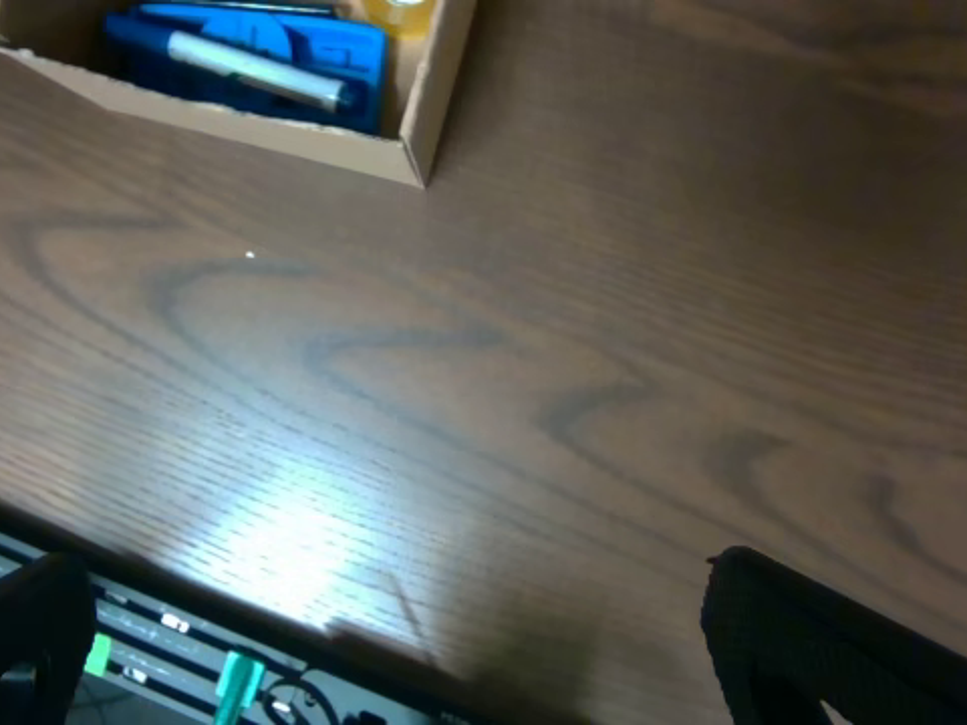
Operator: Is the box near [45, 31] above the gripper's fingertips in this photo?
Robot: yes
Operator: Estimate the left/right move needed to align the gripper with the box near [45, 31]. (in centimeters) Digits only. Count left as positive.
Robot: 16.5
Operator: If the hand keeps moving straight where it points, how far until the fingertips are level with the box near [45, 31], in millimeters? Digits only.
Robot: 269
